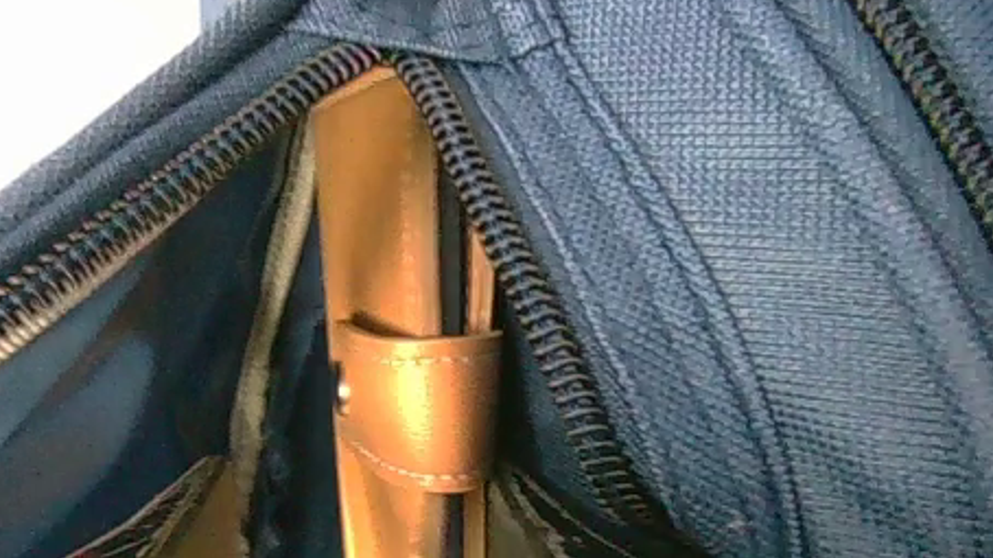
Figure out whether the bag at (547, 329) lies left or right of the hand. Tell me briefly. Right, that's it.
